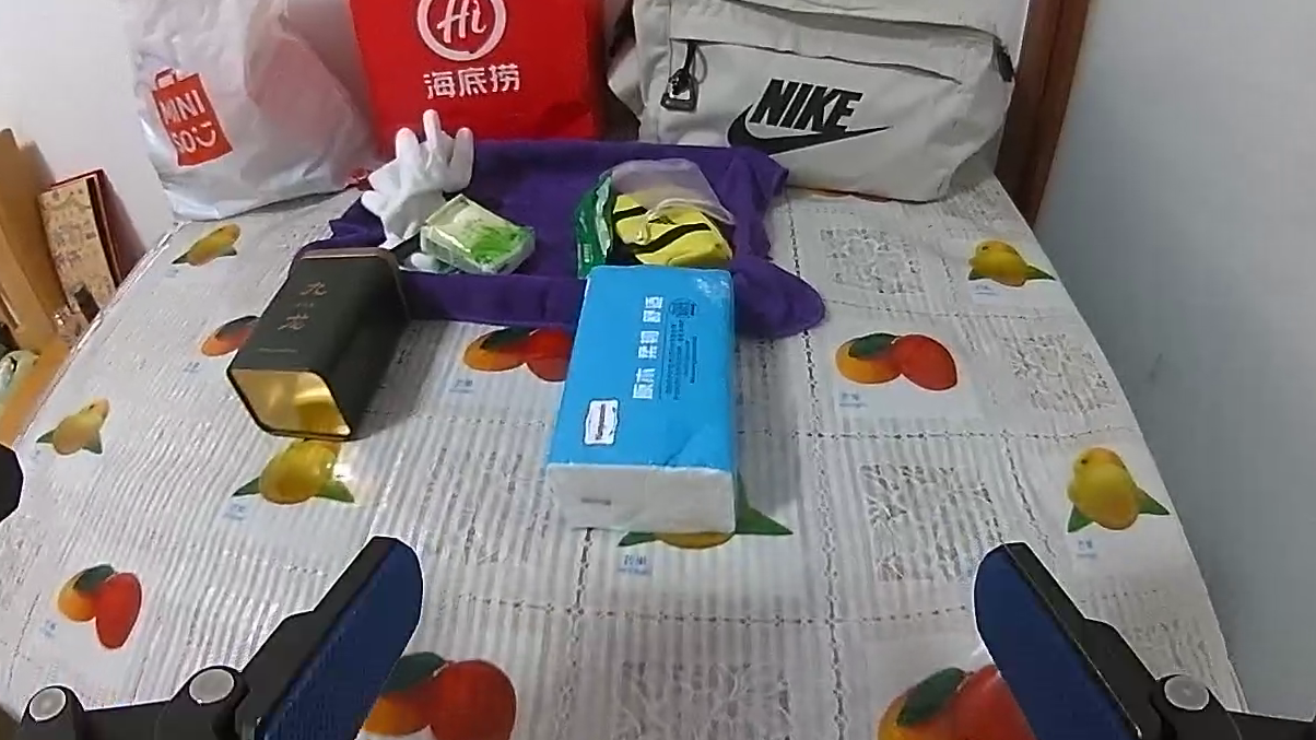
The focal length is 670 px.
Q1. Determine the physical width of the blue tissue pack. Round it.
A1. around 3 in

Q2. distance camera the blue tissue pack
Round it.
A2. around 12 in

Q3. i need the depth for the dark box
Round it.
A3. around 13 in

